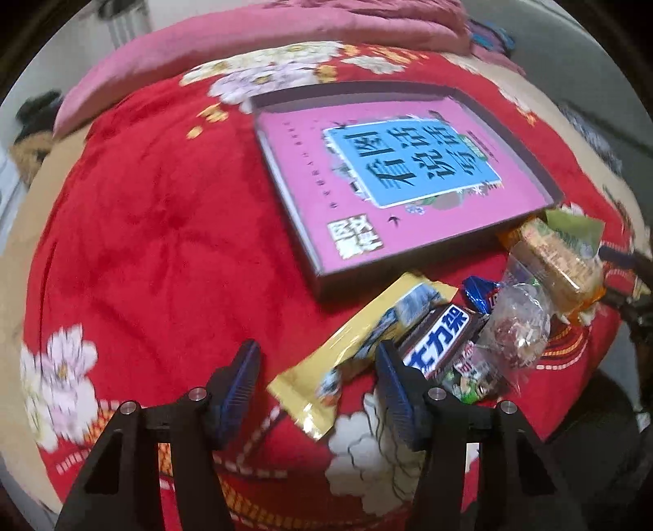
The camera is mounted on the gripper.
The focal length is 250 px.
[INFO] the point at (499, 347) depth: 103 mm
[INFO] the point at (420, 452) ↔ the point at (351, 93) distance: 348 mm
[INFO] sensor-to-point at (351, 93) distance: 241 mm
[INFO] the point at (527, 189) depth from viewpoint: 206 mm
